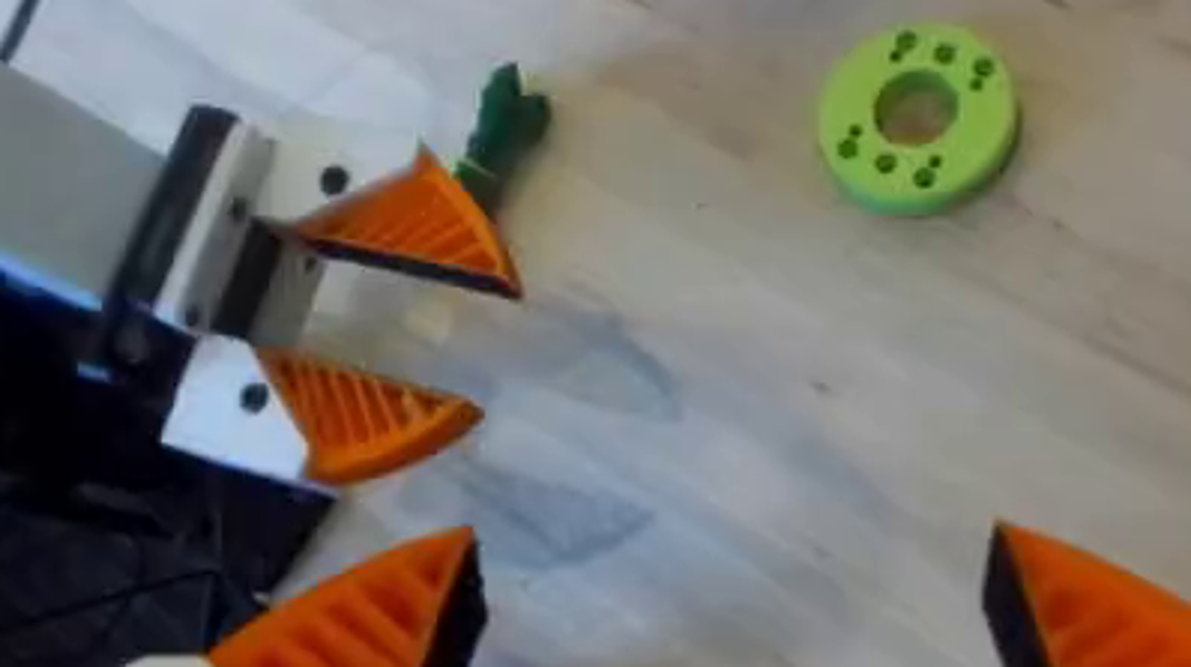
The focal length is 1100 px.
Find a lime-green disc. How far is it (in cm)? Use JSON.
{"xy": [917, 100], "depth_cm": 50.7}
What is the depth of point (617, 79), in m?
0.554
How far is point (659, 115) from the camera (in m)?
0.544
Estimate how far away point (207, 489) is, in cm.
56.6
